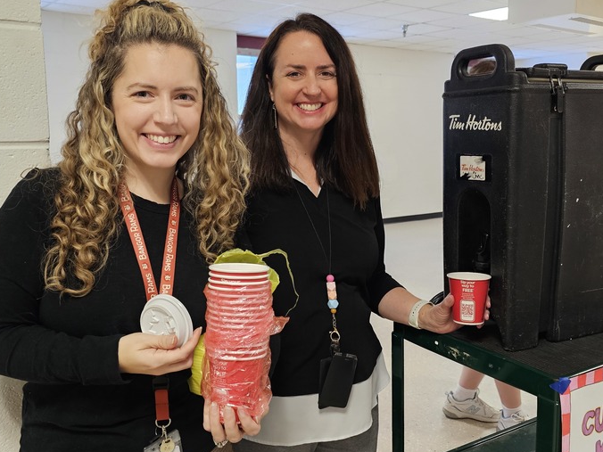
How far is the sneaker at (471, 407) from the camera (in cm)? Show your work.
Opposite edges: (443, 405), (499, 413)
Actual size across the line of sight ≈ 27.3 cm
Apparent size = √((499 − 443)² + (413 − 405)²) = 57 px
Focal length ≈ 610 px
Distance = focal length × actual size / apparent size = 610 × 27.3 / 57 = 292.2 cm
